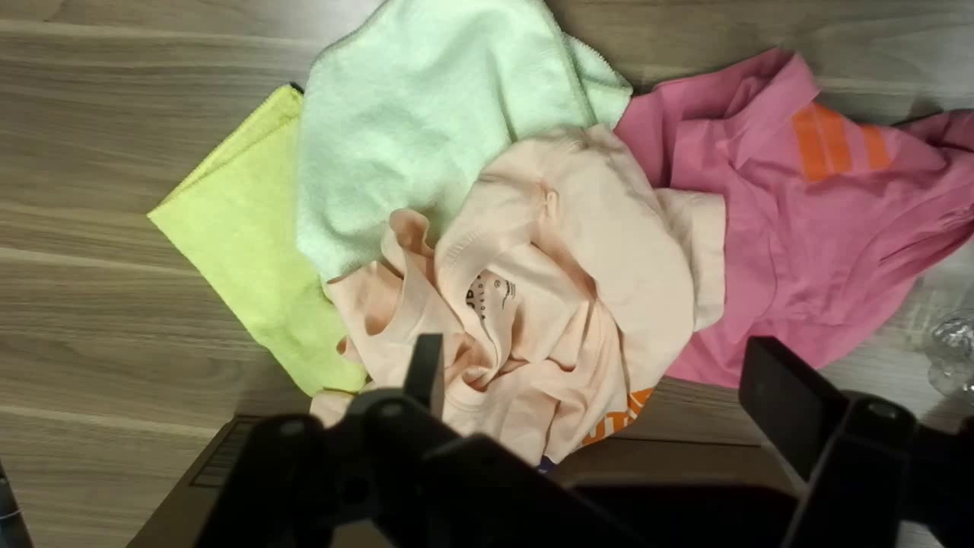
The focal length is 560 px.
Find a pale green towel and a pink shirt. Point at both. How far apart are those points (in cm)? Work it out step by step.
Pale green towel: at (434, 137), depth ≈ 34.9 cm
Pink shirt: at (799, 243), depth ≈ 36.6 cm
Offset across the image ≈ 24.7 cm
Depth offset = 36.6 - 34.9 = 1.7 cm
Distance = √(offset across the image² + depth offset²) = √(24.7² + 1.7²) = 24.8 cm
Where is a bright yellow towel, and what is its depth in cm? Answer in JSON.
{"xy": [251, 259], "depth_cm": 42.2}
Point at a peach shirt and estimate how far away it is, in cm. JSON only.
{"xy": [548, 312], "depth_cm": 35.8}
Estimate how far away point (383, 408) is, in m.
0.114
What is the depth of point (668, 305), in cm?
35.1
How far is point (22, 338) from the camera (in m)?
0.483
